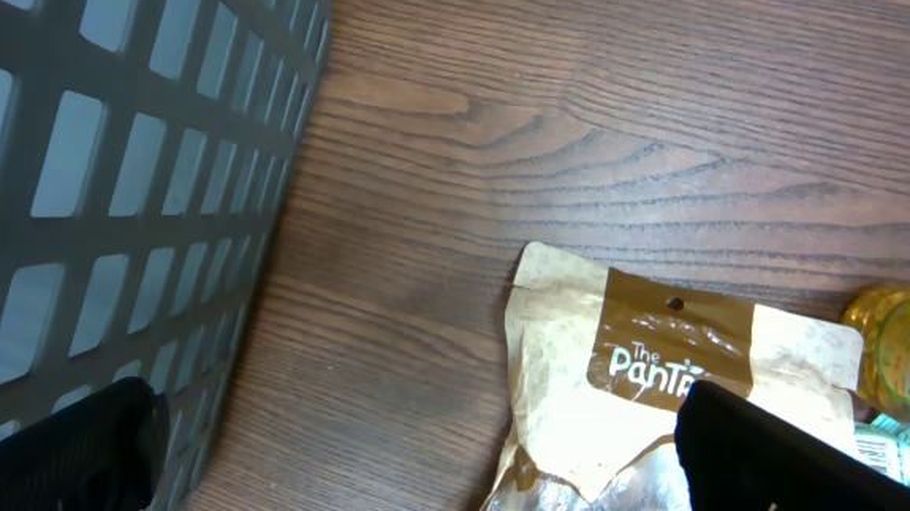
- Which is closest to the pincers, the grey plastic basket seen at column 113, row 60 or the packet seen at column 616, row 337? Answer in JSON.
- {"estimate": "grey plastic basket"}
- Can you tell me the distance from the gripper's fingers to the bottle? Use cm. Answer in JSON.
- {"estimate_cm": 25.3}
